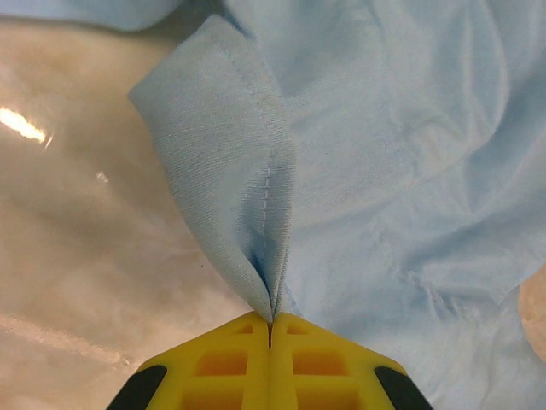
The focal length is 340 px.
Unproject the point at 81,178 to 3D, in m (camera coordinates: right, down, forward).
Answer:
(-0.084, -0.013, 0.151)

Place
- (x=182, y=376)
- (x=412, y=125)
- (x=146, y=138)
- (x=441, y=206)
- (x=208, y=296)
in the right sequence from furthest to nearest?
1. (x=441, y=206)
2. (x=412, y=125)
3. (x=208, y=296)
4. (x=146, y=138)
5. (x=182, y=376)

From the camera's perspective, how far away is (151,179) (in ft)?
0.547

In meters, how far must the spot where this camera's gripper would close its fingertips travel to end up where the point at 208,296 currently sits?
0.105

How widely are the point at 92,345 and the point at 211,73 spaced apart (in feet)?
0.457

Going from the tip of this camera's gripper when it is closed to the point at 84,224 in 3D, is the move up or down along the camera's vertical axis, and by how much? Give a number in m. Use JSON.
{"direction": "up", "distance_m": 0.027}

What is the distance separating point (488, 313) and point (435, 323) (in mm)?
77

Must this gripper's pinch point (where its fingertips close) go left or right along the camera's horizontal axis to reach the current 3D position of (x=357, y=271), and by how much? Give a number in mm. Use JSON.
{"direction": "right", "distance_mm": 64}

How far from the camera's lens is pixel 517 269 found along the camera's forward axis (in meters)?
0.296

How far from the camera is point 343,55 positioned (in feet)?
0.650

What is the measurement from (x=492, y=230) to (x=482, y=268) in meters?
0.034

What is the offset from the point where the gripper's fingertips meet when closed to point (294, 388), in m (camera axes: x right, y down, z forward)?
(0.004, -0.003, -0.036)

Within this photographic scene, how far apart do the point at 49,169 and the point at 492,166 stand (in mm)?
306

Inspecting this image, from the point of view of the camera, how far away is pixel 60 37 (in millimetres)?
140

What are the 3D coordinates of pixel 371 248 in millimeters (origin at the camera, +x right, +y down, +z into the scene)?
(75, 30, 243)

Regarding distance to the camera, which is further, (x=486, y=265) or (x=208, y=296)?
(x=486, y=265)

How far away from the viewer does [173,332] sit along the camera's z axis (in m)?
0.183

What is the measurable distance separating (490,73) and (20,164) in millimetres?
307

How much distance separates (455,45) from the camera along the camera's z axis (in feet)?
0.775

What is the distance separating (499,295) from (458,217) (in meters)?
0.104

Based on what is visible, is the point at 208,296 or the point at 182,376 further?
the point at 208,296

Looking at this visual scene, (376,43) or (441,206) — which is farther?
(441,206)

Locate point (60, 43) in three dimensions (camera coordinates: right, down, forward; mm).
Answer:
(-87, -70, 140)

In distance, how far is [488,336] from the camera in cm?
32.4

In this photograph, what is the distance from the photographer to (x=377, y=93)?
0.711 ft

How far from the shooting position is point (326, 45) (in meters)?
0.195

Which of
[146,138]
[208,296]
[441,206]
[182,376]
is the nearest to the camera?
[182,376]
